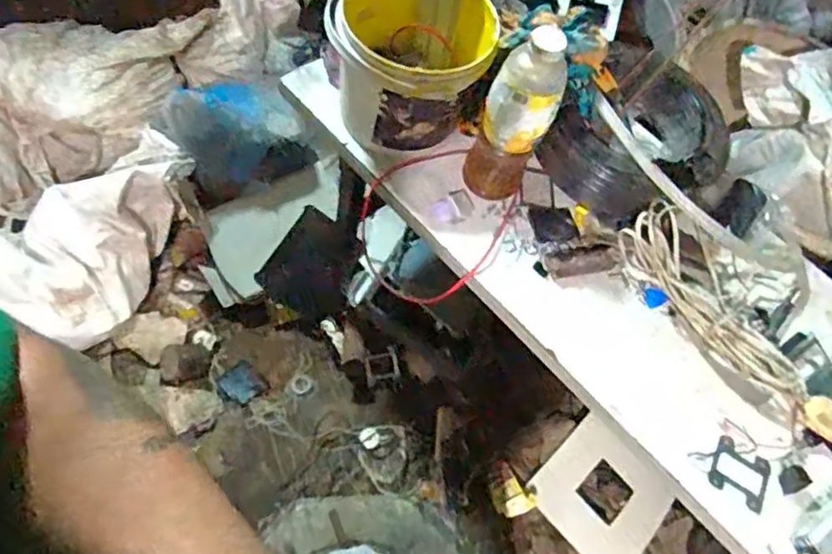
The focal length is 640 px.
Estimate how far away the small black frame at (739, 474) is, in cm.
71.4
